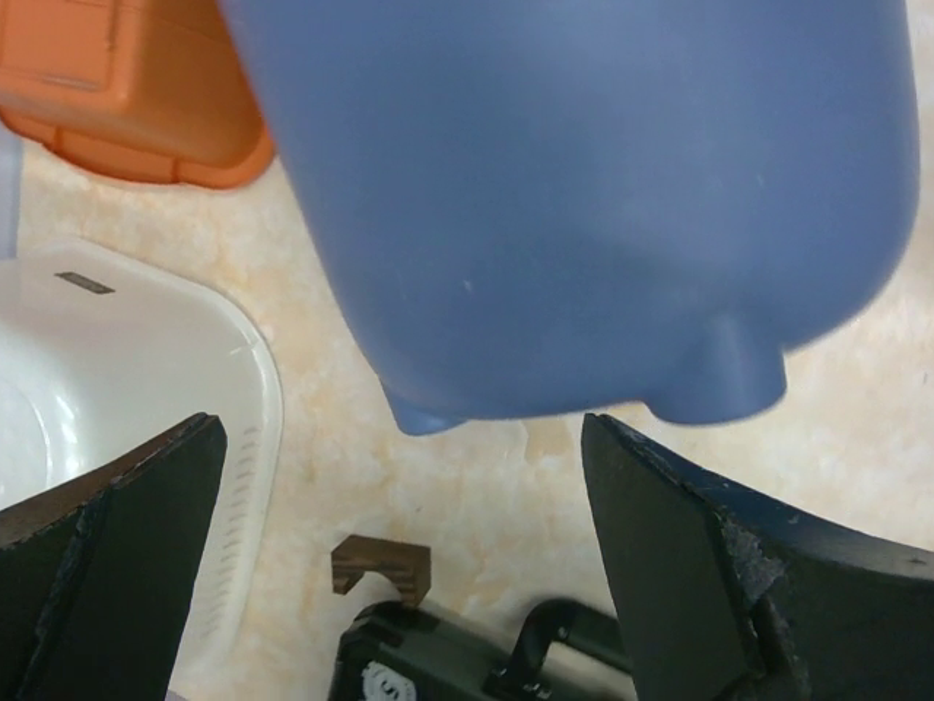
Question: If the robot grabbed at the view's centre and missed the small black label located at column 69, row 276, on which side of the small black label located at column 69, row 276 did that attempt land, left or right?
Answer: right

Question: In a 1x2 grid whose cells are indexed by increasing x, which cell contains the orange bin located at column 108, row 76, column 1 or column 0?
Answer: column 0

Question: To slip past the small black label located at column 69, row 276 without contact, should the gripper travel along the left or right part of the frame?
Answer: right

